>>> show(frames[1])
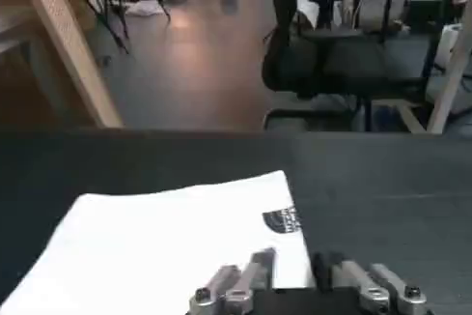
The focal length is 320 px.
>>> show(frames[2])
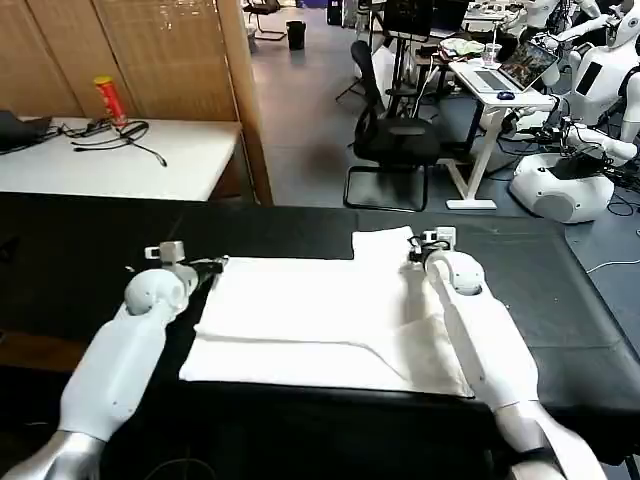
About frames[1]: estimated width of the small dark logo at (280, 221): 24 millimeters
